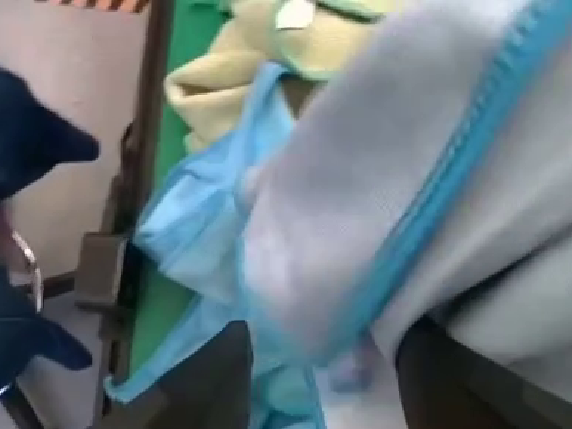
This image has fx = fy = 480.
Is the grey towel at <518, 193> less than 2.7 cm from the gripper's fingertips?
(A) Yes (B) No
(B)
